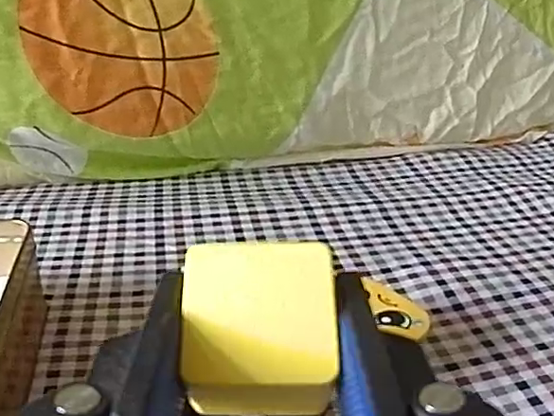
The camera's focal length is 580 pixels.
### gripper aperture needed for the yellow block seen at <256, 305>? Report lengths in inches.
1.1 inches.

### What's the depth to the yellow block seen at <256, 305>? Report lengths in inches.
4.1 inches.

